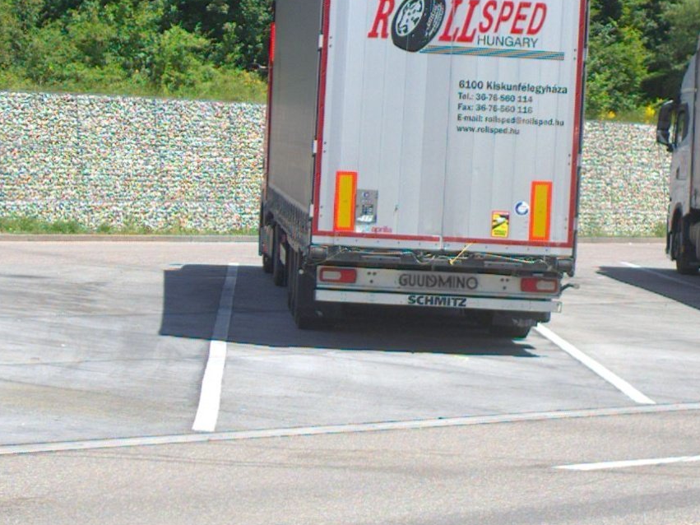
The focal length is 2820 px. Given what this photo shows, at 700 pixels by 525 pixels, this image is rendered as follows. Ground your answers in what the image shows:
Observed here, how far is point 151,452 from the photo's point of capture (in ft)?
57.2

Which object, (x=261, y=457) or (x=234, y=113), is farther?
(x=234, y=113)

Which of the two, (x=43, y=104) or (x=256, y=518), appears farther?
(x=43, y=104)

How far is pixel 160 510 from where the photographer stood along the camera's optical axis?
1389 cm

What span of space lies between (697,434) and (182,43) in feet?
129

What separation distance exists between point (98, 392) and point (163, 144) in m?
32.8

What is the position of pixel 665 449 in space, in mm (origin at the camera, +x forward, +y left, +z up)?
(18017, -2011, -1187)

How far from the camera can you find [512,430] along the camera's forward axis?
1971 centimetres

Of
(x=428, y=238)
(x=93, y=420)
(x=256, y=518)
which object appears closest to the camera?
(x=256, y=518)

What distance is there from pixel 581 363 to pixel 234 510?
12921 mm

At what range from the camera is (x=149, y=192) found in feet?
176

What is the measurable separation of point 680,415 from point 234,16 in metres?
39.1

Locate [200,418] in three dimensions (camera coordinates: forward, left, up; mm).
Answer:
(19821, 1055, -1088)

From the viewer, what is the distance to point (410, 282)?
88.4 ft

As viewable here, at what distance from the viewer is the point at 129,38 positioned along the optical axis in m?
56.4

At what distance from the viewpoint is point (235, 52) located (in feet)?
194

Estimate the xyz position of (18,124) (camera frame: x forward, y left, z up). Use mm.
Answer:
(51655, 6093, 2521)

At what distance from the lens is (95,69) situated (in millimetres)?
55581

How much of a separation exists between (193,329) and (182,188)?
85.4 feet

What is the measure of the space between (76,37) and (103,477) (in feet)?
134

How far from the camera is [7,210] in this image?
167ft

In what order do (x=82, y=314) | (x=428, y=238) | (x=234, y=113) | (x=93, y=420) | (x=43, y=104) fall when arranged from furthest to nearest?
1. (x=234, y=113)
2. (x=43, y=104)
3. (x=82, y=314)
4. (x=428, y=238)
5. (x=93, y=420)
